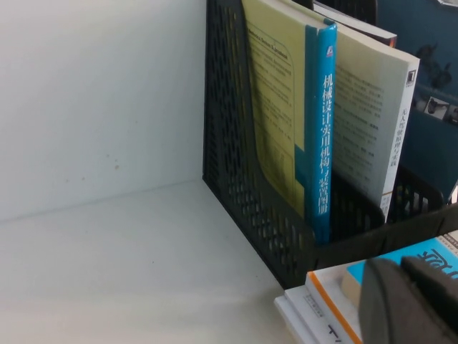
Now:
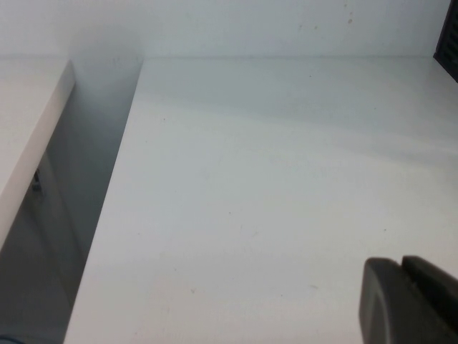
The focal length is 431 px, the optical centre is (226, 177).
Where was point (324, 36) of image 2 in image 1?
[95, 182]
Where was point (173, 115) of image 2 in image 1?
out of view
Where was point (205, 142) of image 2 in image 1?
out of view
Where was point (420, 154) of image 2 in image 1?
[195, 310]
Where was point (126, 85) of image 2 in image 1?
out of view
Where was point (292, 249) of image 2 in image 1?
out of view
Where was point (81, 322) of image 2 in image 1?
out of view
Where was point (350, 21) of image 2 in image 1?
[117, 165]
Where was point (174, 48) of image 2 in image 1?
out of view
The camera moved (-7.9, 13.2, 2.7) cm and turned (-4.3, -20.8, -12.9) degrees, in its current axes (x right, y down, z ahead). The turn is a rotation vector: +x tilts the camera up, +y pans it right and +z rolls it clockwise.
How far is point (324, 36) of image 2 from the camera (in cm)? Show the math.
In image 1: (95, 182)
Lens distortion: small
With the camera's turn undone = (95, 182) rotated by (4.3, 20.8, 12.9) degrees = (260, 139)
Disparity in y = 139 - 36 = 103 px
Pixels from centre = 139 - 177 = -38 px
Depth = (focal length × move down - pixels from centre × move ahead) / disparity = (431 × 13.2 - (-38) × 2.7) / 103 = (5689.2 - (-102.6)) / 103 = 5791.8 / 103 = 56.2 cm
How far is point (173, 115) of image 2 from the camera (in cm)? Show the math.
In image 1: out of view, so can't triangulate
Depth ≈ 46.0 cm
